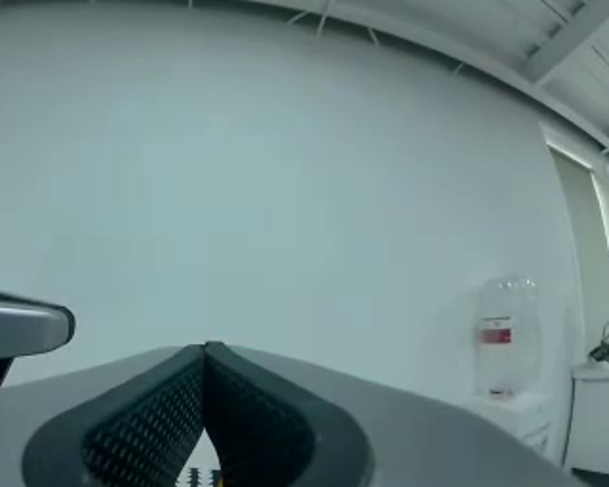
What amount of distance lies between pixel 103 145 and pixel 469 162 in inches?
59.30

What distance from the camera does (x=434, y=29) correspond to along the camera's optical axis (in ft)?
3.89

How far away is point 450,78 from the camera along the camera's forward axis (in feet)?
4.49

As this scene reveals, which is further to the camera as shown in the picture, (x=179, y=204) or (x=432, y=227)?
(x=432, y=227)

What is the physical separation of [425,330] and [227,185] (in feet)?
2.86

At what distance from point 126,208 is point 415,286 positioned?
3.342ft

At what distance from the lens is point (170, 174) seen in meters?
0.80

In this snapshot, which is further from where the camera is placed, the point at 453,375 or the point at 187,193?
the point at 453,375

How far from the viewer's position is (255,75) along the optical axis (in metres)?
0.95

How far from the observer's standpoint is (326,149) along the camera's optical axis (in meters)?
1.01

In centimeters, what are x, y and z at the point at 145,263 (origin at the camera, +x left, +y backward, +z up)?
(44.6, -74.0, -6.9)

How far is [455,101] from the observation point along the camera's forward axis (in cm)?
134.5

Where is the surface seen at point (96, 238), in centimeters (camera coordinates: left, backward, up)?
(59.4, -68.7, -0.2)

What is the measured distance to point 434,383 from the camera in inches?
42.64

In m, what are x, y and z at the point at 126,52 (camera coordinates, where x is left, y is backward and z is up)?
(0.618, -0.775, 0.715)

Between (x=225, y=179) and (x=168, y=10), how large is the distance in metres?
0.81

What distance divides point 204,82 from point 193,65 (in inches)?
3.61

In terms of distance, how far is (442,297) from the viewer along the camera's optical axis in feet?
3.71

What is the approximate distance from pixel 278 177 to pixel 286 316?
0.44 metres

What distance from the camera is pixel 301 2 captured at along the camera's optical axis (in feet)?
3.12

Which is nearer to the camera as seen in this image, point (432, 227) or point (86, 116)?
point (86, 116)
